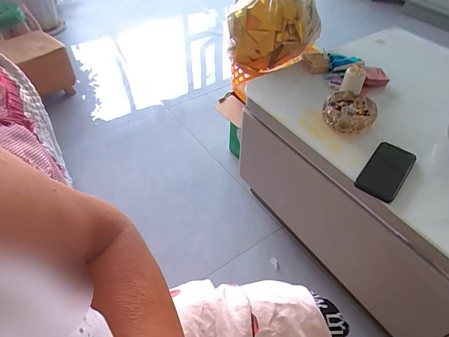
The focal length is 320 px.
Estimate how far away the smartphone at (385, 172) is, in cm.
64.5
